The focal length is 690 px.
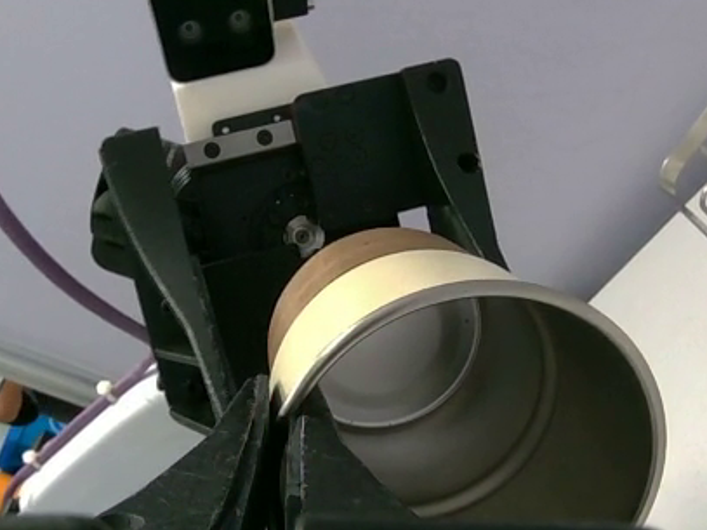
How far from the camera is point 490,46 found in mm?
582

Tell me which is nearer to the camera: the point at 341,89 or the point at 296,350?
the point at 296,350

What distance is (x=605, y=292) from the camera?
67.5 cm

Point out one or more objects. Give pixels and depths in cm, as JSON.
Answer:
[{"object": "brown cup", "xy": [469, 381], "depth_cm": 17.7}]

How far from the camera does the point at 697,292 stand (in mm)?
567

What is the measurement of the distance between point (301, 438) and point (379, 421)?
0.075 meters

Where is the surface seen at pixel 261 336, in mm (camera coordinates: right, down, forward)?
(-34, 27, 252)

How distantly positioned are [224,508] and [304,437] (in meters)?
0.029

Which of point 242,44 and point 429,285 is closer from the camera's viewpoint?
point 429,285

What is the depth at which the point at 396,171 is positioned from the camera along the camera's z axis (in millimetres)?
256

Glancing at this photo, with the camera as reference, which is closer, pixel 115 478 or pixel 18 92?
pixel 115 478

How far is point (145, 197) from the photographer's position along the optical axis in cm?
22.6

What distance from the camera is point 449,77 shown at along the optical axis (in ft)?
0.810

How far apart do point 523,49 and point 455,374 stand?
0.468 meters

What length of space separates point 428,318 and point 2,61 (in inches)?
21.53

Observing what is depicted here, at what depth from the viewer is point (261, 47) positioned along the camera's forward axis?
260mm

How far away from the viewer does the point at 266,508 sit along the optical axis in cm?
7.7

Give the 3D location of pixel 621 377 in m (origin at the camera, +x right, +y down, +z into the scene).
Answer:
(0.053, 0.022, 0.137)
